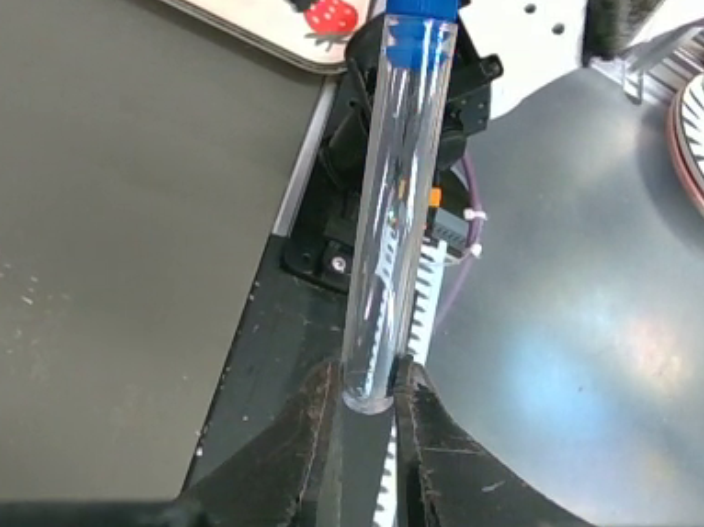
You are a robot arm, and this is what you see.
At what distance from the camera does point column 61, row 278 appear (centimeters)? Around 41cm.
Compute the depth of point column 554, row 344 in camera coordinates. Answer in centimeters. Around 55cm.
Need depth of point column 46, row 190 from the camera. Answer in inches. Around 17in.
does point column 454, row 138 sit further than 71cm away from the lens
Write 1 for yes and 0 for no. 0
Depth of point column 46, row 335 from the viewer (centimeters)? Around 39cm.
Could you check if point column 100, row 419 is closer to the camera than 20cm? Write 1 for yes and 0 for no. 0
